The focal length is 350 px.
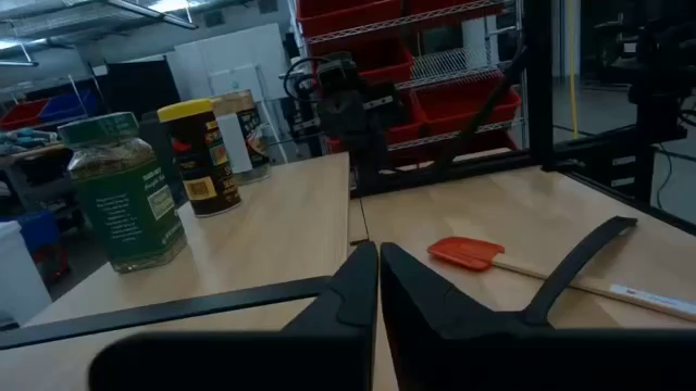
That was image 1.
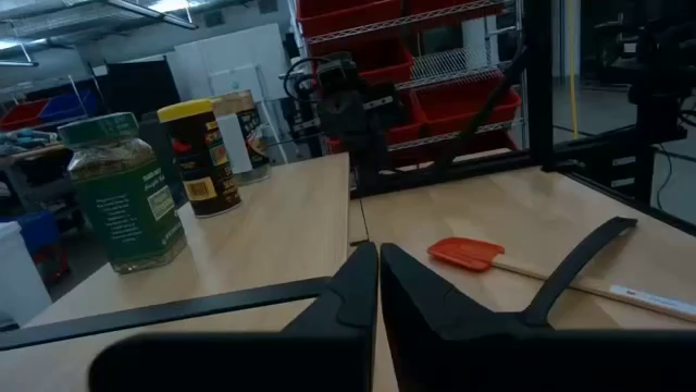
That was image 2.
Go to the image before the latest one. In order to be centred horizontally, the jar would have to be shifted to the right.
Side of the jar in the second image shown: left.
